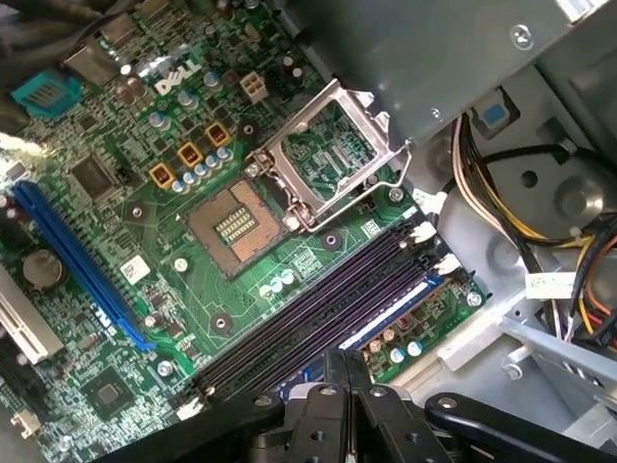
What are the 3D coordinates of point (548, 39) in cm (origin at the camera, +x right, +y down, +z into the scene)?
(5.3, -4.2, 8.7)

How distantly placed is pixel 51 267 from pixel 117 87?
0.102 metres

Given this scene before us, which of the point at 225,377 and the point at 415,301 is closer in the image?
the point at 415,301

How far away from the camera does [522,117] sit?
0.759 feet

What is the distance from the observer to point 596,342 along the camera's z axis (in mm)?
193

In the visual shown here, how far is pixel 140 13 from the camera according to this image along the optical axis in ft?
0.715

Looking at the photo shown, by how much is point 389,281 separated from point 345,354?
0.074 metres

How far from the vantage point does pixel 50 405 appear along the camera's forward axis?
21.6cm

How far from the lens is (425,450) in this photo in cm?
8.1

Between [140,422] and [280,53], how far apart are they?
8.43 inches

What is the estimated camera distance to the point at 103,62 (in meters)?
0.209

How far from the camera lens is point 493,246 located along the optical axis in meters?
0.231

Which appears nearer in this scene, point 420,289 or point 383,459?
point 383,459

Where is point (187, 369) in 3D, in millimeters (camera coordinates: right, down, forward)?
(-66, 75, 218)

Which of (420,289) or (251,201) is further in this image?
(251,201)

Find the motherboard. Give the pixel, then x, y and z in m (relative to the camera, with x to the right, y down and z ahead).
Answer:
(142, 207), at (-0.089, -0.013, 0.219)

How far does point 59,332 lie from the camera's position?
218mm

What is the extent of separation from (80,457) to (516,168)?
0.292 meters
